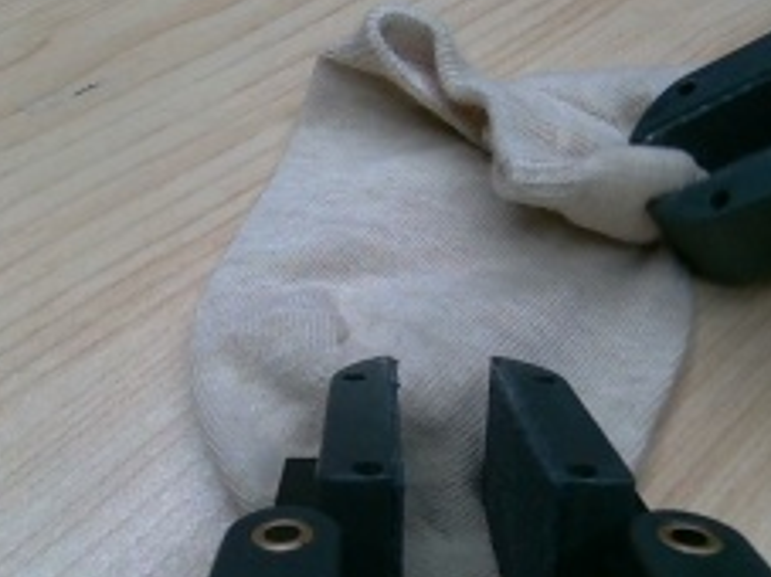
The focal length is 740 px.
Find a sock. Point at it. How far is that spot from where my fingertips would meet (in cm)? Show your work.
Where the fingertips would meet: pixel (433, 429), depth ≈ 11.4 cm
Sock: pixel (450, 293), depth ≈ 11.3 cm
Forward = object depth - fingertip depth = 11.3 - 11.4 = -0.1 cm
Right of the fingertips ≈ 0.3 cm
Down from the fingertips ≈ -2.1 cm
Straight-line distance = sqrt(forward^2 + right^2 + down^2) = sqrt((-0.1)^2 + 0.3^2 + (-2.1)^2) = 2.1 cm
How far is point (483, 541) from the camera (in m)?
0.093
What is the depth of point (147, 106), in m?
0.158
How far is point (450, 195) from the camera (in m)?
0.129
